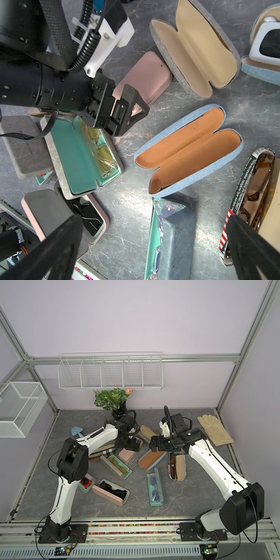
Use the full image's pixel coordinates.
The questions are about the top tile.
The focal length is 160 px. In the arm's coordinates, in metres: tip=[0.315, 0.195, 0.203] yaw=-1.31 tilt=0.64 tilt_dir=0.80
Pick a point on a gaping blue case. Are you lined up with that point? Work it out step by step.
Gaping blue case: at (189, 150)
Spot straight below the gripper: (188, 181)
Error right in the image: about -0.004 m
Error up in the image: about 0.043 m
Image right, in the arm's axes = (cos(yaw), sin(yaw)) = (cos(-1.31), sin(-1.31)) = (0.258, -0.966)
Image up, in the arm's axes = (-sin(yaw), cos(yaw)) = (0.966, 0.258)
Move = error right * image right + error up * image up = -0.004 * (0.258, -0.966) + 0.043 * (0.966, 0.258) = (0.041, 0.015) m
Target = tip + move = (0.315, 0.195) + (0.041, 0.015) = (0.356, 0.210) m
Length of the move = sqrt(0.041^2 + 0.015^2) = 0.044 m
Lined up (within 0.02 m)? 0.044 >= 0.02, so no
